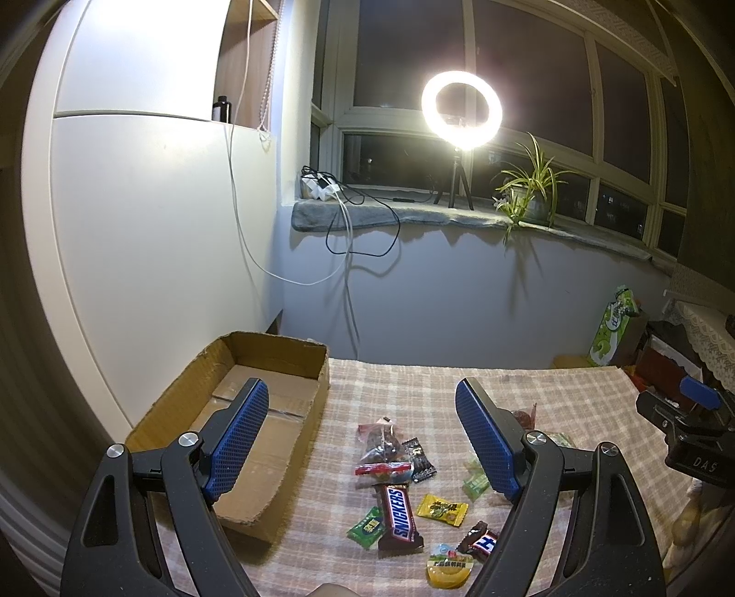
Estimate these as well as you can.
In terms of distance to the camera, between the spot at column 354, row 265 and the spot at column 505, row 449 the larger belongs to the spot at column 354, row 265.
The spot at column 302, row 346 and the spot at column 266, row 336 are 5.6 cm apart.
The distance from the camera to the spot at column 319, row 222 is 74.0 cm.
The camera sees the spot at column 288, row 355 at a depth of 39.3 cm.
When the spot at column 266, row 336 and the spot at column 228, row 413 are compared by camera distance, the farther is the spot at column 266, row 336.
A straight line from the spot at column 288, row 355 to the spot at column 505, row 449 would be 35.8 cm long.
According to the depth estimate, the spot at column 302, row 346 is 38.2 cm from the camera.
